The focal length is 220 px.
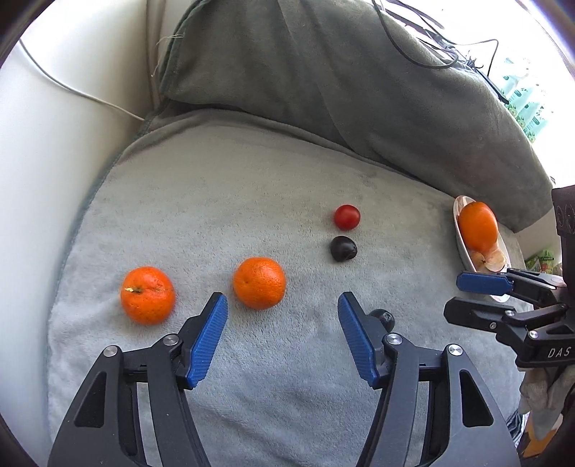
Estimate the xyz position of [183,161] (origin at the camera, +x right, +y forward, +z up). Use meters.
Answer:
(-0.105, 0.208, 0.083)

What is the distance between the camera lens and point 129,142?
7.96 inches

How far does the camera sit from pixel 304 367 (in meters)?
0.140

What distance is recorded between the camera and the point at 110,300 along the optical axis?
130 millimetres

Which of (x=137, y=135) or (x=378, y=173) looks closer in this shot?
(x=137, y=135)

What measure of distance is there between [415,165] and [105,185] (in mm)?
400

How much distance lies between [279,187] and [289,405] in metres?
0.194

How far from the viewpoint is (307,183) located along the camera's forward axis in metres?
0.228

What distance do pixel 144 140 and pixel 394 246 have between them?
307 millimetres

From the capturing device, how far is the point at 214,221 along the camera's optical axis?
185 mm

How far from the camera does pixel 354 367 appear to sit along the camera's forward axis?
0.147 meters

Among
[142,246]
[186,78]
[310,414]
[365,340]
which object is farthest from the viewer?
[186,78]

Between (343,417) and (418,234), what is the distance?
21.6 centimetres

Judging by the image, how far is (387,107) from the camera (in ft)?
0.671

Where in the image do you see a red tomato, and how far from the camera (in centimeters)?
(347, 216), 20.0 centimeters

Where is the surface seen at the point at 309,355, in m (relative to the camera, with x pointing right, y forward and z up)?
(0.020, 0.146, -0.086)

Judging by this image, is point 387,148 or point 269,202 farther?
point 387,148

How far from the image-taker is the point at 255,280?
0.139 metres

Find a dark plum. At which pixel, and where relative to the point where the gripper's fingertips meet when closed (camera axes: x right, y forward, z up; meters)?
(343, 248), offset (0.053, 0.054, 0.027)

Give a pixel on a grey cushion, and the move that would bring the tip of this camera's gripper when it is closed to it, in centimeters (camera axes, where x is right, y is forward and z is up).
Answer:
(323, 72), offset (4.4, 5.2, 21.2)
